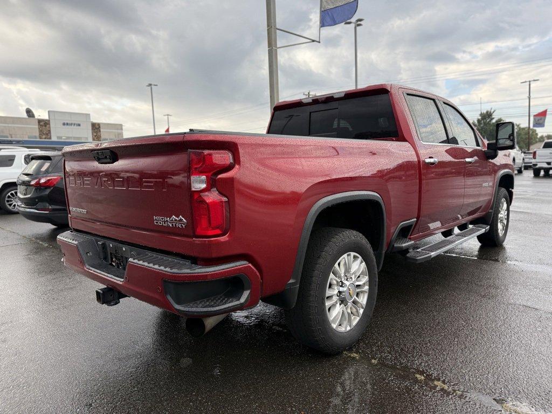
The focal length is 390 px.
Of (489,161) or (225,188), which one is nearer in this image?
(225,188)

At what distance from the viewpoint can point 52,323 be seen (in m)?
3.43

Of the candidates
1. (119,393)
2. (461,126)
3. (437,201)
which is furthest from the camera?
(461,126)

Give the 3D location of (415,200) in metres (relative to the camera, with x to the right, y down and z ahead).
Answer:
(1.25, -0.06, 3.45)

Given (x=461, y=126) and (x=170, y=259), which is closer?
(x=170, y=259)

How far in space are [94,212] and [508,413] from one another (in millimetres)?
2879

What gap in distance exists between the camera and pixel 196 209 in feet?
6.57

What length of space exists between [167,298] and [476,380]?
6.39 ft

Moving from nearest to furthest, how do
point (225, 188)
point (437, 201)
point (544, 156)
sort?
point (225, 188) < point (437, 201) < point (544, 156)

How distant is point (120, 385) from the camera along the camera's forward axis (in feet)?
8.11

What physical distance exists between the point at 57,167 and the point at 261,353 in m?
6.26

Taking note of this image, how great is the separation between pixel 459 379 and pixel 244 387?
134cm

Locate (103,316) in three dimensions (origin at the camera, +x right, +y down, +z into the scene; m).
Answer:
(-1.59, 1.01, 3.56)

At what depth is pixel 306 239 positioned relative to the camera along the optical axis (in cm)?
241

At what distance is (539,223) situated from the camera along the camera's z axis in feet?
24.3

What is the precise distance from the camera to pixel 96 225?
9.21ft

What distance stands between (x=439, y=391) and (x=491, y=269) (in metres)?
2.85

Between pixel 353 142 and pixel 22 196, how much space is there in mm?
6946

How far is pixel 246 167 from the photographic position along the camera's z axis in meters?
2.07

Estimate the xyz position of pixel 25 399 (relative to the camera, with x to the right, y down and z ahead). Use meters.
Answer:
(-1.52, 1.17, 2.35)

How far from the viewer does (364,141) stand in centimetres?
294

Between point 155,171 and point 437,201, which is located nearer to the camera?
point 155,171

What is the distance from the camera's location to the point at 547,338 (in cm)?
292
